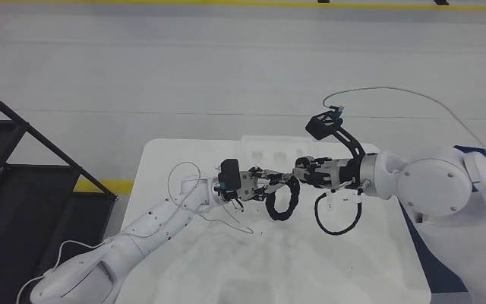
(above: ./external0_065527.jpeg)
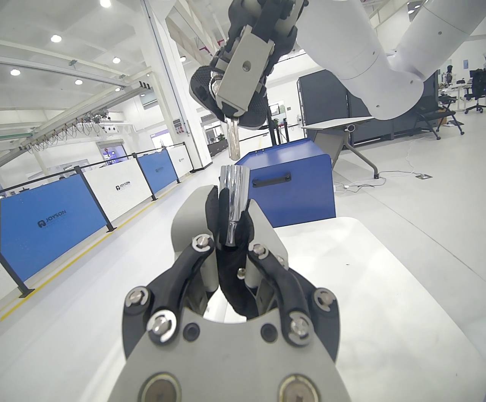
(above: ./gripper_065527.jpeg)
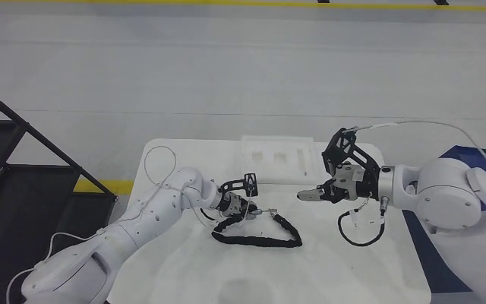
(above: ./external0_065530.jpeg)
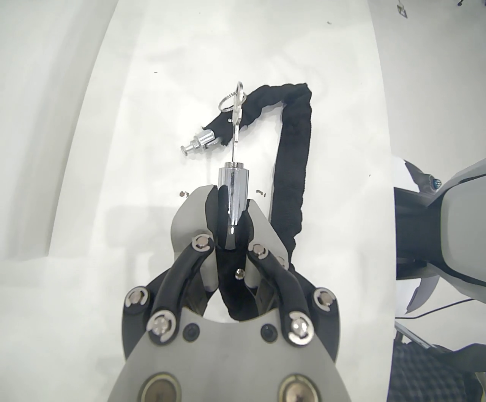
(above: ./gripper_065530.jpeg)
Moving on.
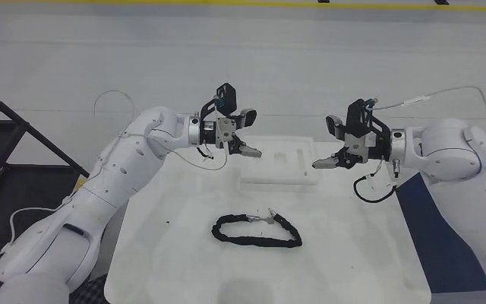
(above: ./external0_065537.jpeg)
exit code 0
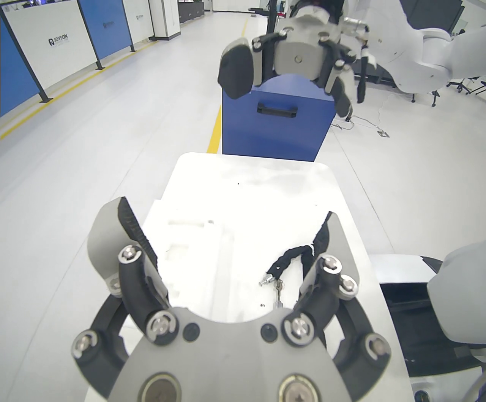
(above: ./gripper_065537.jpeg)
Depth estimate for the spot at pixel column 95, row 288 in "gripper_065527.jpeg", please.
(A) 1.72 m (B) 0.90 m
A
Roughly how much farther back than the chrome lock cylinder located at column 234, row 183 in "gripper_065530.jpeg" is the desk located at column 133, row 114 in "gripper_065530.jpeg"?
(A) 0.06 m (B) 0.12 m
A
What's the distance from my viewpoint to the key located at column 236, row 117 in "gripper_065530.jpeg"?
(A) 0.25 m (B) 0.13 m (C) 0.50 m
B
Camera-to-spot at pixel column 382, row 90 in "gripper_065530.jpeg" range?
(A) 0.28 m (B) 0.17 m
A
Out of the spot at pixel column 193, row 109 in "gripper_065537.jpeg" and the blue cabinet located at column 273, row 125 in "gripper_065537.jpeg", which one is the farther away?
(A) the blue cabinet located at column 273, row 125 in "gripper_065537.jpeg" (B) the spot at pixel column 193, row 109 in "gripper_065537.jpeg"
B
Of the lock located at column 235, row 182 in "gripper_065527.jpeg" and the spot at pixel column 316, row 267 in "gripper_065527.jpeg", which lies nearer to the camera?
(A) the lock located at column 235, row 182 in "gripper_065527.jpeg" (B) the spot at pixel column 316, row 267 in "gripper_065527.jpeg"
A
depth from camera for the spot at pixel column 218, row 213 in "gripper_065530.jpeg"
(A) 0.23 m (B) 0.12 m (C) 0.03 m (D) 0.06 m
B
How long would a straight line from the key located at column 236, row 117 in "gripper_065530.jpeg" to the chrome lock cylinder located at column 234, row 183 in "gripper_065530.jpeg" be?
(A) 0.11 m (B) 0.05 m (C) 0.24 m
B
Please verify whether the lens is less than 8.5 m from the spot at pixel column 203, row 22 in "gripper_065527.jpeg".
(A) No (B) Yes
B
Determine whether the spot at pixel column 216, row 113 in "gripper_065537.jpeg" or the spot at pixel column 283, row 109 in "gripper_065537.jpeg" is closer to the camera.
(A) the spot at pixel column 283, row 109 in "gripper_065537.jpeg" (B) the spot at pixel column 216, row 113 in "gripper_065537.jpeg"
A
